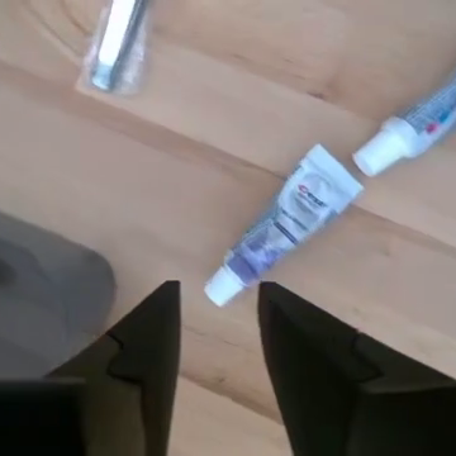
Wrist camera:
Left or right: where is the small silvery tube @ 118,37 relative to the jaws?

left

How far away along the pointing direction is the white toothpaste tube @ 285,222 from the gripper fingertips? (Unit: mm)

108

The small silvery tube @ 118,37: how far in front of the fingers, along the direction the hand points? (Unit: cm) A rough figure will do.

16

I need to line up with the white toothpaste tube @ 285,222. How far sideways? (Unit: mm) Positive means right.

+42

